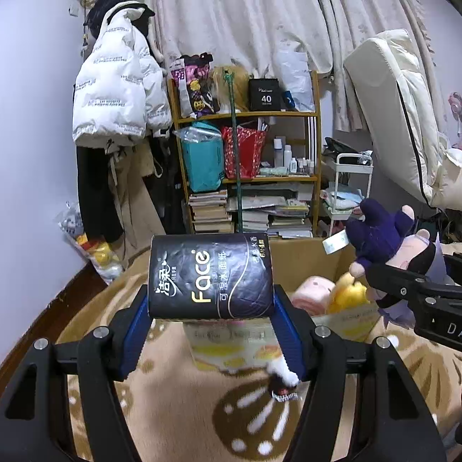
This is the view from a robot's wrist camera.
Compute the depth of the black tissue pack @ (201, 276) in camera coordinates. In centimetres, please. about 10.7 centimetres
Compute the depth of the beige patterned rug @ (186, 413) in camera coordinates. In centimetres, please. about 20.2 centimetres
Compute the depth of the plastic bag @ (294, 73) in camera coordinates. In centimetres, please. about 77.3 centimetres
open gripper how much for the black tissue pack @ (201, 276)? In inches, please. about 1.7 inches
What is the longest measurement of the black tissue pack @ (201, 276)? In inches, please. about 2.5 inches
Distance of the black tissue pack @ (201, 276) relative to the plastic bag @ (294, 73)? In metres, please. about 1.090 metres
